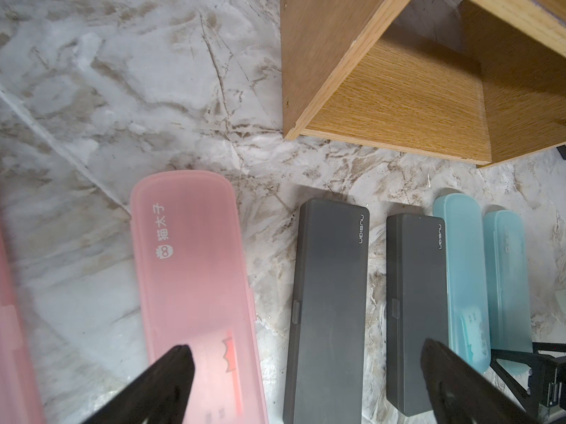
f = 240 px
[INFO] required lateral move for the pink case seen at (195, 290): left
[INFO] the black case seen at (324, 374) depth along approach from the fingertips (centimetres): 6
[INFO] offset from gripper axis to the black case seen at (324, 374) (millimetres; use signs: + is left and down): -15, 116
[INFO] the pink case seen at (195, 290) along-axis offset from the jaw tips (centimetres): 7
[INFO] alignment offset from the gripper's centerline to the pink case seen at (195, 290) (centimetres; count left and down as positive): 8, 4
